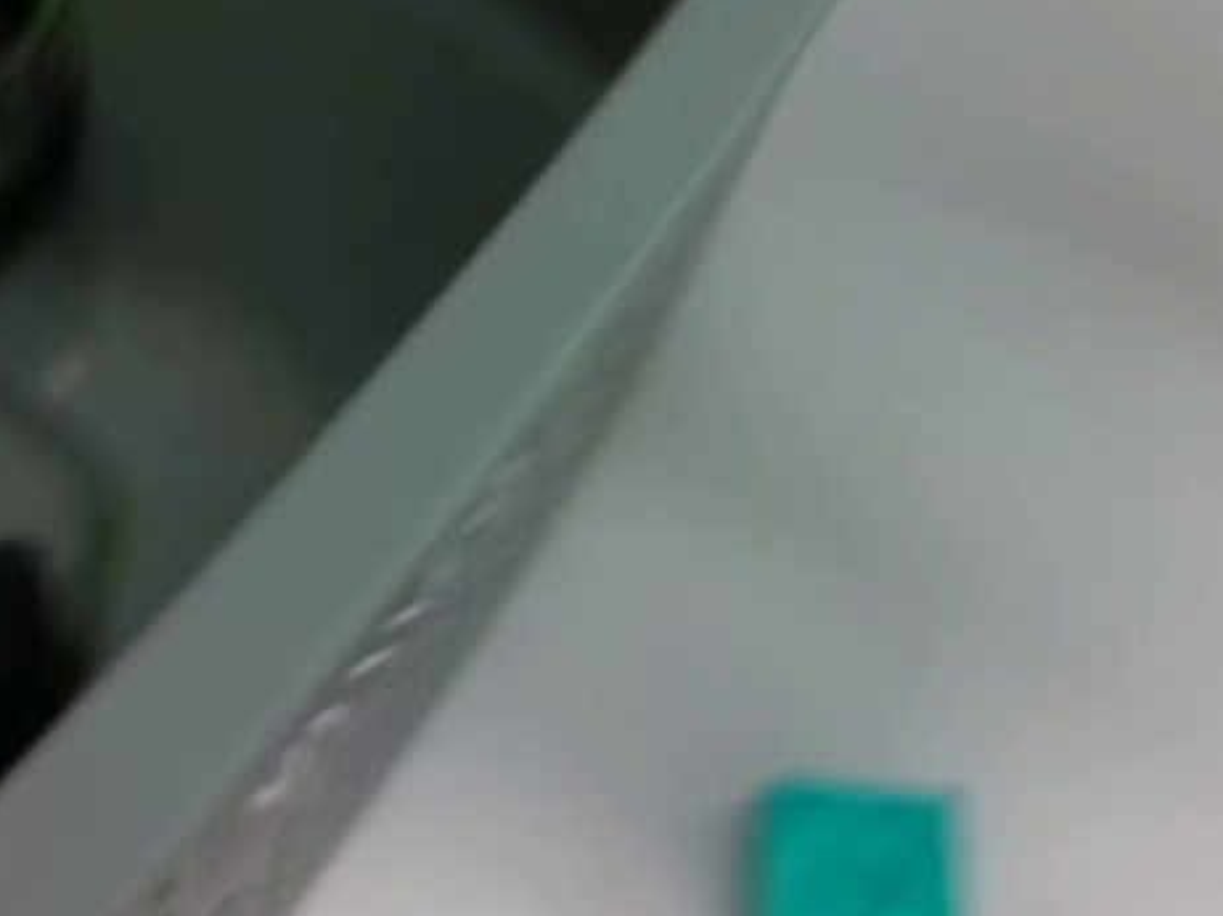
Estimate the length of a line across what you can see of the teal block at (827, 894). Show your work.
Actual size ≈ 3.5 cm
Opposite edges: (740, 891), (964, 900)
Apparent size = √((964 - 740)² + (900 - 891)²) = 224 px
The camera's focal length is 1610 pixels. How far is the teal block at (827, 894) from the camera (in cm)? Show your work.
Distance from the camera = focal length × actual size / apparent size = 1610 × 3.5 / 224 = 25.2 cm
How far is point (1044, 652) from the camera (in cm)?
29.0
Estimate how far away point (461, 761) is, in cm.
26.0
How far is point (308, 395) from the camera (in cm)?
28.4
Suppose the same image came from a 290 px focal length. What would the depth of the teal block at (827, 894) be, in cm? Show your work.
Distance from the camera = focal length × actual size / apparent size = 290 × 3.5 / 224 = 4.5 cm
